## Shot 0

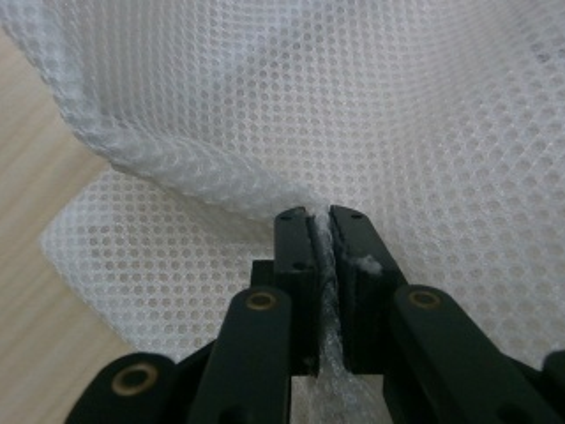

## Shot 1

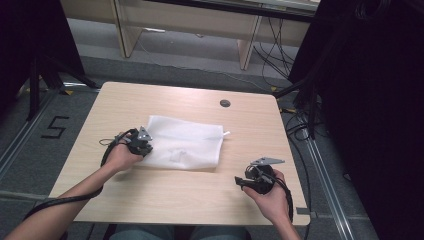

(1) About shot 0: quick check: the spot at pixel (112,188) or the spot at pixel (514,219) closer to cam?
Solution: The nearer one is the spot at pixel (514,219).
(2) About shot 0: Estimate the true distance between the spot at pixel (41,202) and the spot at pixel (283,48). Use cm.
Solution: Straight line: 11.7cm.
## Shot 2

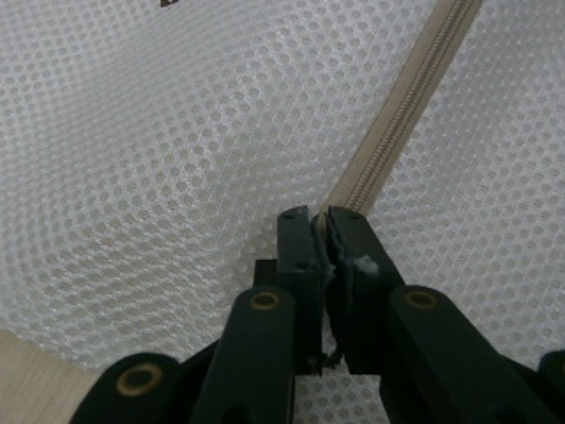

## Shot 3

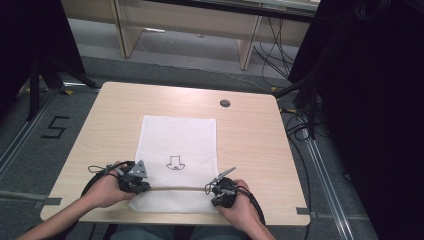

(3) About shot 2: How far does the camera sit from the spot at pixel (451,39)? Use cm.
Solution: It's 11.2cm away.
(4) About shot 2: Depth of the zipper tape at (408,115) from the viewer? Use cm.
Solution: Roughly 11.3cm from the viewpoint.
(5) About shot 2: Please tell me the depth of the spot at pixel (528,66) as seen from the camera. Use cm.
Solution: Roughly 11.8cm.
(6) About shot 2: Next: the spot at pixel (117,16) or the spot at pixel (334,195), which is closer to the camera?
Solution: The spot at pixel (334,195) is closer.
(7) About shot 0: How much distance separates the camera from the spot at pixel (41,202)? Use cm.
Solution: 15.0cm from the camera.
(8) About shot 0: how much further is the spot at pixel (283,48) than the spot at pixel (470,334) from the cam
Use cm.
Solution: Approximately 10.6cm.
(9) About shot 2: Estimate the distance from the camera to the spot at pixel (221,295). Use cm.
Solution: Its depth is about 10.4cm.
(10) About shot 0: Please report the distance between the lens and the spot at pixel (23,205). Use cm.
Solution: Somewhere near 15.0cm.
